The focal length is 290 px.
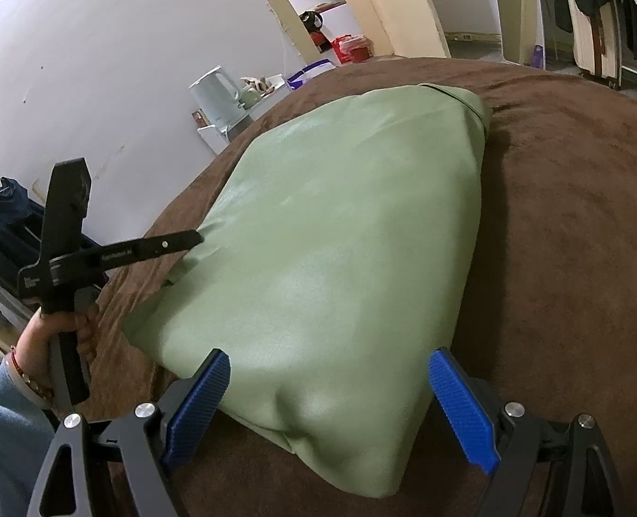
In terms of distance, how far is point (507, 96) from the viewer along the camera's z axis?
277mm

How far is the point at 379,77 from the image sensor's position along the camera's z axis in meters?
0.446

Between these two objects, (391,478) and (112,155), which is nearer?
(391,478)

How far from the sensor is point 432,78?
374 mm

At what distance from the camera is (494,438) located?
0.056 metres

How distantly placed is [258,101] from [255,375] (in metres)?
1.242

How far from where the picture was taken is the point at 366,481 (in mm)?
102

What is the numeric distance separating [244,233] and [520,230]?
221 mm

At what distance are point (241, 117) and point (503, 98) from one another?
1.059 metres

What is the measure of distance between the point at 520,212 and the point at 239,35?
1.591 meters

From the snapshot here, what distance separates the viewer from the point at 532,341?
0.442 ft

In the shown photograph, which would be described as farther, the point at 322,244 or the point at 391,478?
the point at 322,244

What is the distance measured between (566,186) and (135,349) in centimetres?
52.4

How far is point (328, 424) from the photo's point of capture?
0.117 meters

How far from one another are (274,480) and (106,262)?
19.9cm

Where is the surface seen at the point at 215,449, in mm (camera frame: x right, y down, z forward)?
(-87, 156, 188)

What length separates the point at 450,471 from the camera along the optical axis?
115 millimetres

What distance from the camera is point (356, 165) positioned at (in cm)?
20.7

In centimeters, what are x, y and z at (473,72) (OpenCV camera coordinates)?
(24.5, -30.5, 34.0)

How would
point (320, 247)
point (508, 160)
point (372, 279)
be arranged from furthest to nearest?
1. point (508, 160)
2. point (320, 247)
3. point (372, 279)

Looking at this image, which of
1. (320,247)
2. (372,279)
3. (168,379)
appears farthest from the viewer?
(168,379)

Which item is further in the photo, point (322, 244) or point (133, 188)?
point (133, 188)

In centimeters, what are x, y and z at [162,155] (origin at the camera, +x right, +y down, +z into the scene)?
(-74.2, -50.1, 116.1)
